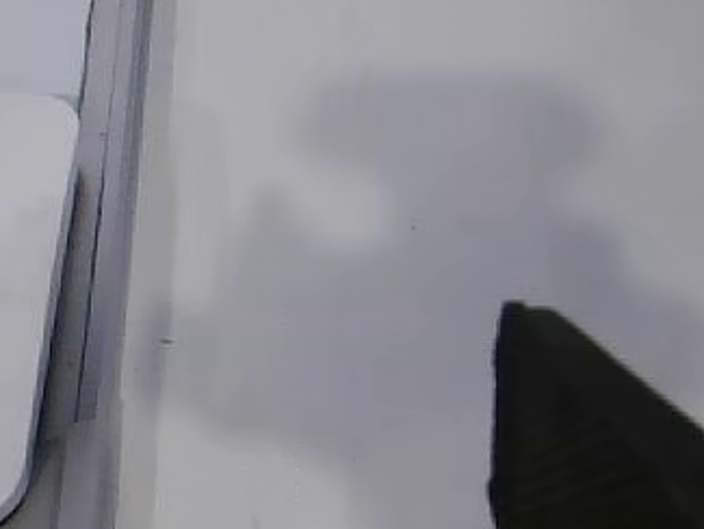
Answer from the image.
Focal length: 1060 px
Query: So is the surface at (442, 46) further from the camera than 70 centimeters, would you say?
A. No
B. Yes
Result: A.
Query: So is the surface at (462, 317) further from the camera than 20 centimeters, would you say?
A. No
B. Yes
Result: B.
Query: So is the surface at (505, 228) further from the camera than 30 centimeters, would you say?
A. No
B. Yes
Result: B.
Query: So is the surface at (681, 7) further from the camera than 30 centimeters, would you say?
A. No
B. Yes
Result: B.
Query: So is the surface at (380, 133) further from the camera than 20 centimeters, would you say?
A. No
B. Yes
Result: B.
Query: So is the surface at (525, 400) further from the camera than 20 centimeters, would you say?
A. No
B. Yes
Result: A.
